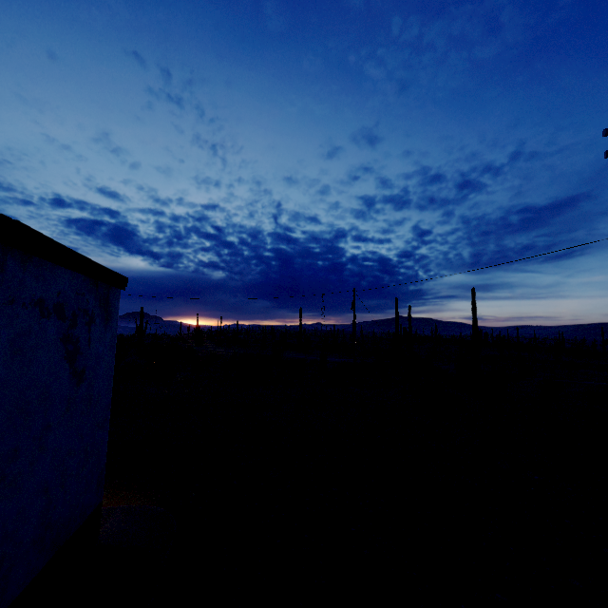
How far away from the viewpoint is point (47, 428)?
13.2 ft

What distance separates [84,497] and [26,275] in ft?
12.7

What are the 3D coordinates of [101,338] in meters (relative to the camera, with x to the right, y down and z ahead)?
(-3.62, 0.62, 5.43)

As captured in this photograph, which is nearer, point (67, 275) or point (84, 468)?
point (67, 275)

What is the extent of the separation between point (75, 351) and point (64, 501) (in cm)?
218

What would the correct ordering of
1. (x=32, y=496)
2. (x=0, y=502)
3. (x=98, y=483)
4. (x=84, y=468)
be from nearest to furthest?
(x=0, y=502), (x=32, y=496), (x=84, y=468), (x=98, y=483)

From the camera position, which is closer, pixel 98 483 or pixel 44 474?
pixel 44 474

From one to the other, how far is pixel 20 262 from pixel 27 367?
4.04 feet

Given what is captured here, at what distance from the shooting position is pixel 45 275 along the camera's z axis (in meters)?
3.86

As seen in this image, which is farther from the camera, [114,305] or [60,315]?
[114,305]

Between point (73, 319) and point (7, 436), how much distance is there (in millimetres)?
1721

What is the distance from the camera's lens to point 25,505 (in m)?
3.66

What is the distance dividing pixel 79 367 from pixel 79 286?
1.26 m

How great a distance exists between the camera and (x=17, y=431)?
3.49 metres

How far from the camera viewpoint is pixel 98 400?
5.41 meters

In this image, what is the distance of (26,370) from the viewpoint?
3.59 meters

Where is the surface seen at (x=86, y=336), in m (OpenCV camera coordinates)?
(-3.53, 0.53, 4.94)

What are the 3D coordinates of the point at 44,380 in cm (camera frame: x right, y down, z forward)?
(-335, 99, 392)

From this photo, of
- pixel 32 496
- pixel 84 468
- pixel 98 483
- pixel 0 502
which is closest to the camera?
pixel 0 502

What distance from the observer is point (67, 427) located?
450 centimetres

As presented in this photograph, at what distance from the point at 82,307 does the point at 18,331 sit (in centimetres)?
136

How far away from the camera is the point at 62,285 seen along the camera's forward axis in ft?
13.9

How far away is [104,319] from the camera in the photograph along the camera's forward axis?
5543 mm
